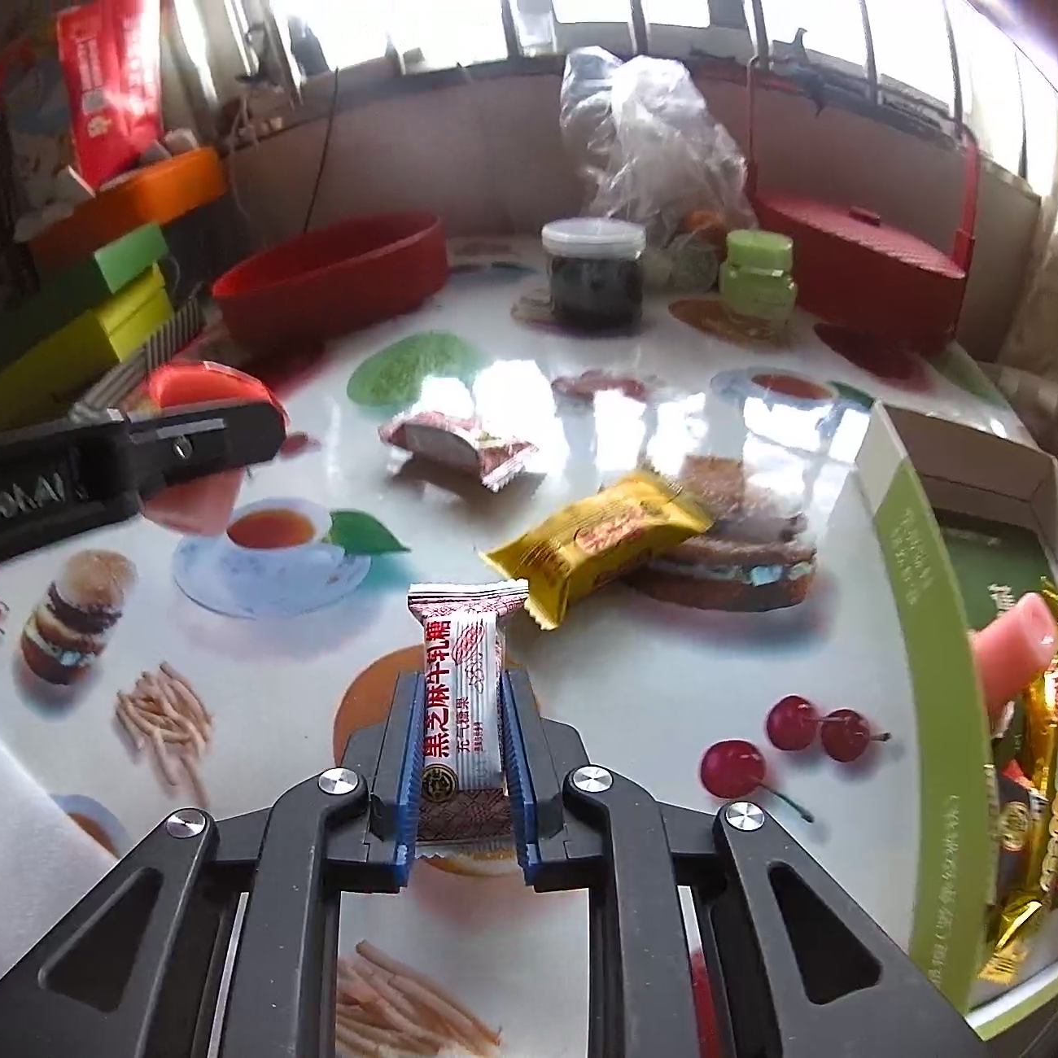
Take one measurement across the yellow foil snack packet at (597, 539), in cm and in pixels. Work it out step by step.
Actual size ≈ 2.9 cm
Endpoints: (574, 502), (620, 574)
Size in the image = √((620 - 574)² + (574 - 502)²) = 85 px
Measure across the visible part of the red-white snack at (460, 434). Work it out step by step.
Actual size ≈ 2.3 cm
Endpoints: (446, 465), (468, 418)
Size in the image = √((468 - 446)² + (465 - 418)²) = 52 px
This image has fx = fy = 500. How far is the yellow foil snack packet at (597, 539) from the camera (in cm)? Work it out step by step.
Depth = focal length · actual size / size in the image = 500 · 2.9 / 85 = 17.1 cm
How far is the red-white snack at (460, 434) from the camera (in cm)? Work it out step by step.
Depth = focal length · actual size / size in the image = 500 · 2.3 / 52 = 22.1 cm
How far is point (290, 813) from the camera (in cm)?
7.0
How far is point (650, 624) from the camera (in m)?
0.16
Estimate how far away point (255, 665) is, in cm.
17.3
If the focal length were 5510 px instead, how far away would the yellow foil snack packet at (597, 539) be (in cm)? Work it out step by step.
Depth = focal length · actual size / size in the image = 5510 · 2.9 / 85 = 188.0 cm
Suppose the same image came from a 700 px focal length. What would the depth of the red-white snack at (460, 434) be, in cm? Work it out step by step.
Depth = focal length · actual size / size in the image = 700 · 2.3 / 52 = 31.0 cm
